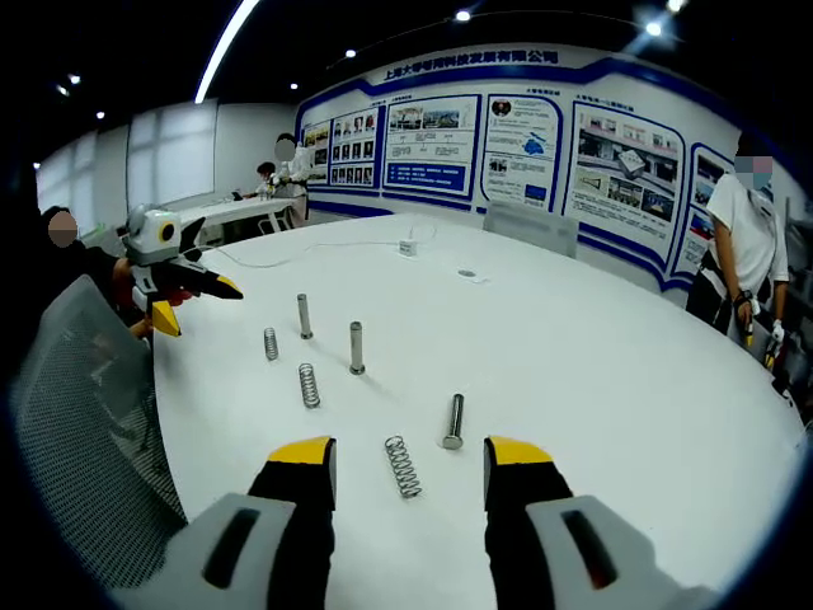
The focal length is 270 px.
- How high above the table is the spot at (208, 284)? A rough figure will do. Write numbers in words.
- seven centimetres
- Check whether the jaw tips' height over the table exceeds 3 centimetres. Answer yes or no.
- yes
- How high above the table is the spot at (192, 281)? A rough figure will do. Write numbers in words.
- eight centimetres
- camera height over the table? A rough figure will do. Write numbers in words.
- nineteen centimetres
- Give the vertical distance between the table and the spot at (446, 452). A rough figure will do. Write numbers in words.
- zero centimetres
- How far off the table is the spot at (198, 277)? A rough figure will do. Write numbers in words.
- eight centimetres
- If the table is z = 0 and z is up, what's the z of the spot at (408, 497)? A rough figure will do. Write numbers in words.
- zero centimetres
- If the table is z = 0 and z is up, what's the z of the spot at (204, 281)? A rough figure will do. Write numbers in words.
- eight centimetres
